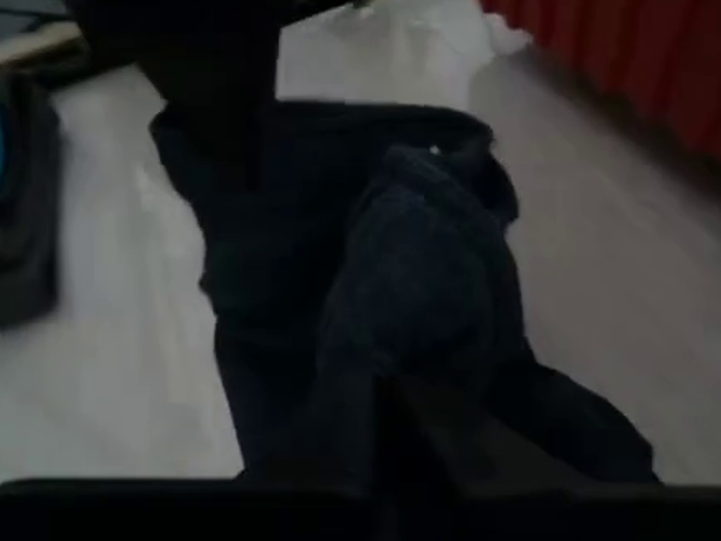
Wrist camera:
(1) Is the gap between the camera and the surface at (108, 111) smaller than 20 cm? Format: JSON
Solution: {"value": false}
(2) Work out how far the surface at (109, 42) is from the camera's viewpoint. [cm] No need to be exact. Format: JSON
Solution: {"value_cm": 17}
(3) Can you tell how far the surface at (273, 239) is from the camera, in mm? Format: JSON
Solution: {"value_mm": 197}
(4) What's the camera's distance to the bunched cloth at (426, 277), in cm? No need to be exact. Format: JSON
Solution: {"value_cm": 12}
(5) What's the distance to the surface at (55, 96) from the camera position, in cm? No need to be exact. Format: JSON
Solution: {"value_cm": 50}
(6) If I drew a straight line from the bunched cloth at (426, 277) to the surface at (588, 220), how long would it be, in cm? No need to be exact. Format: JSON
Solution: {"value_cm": 22}
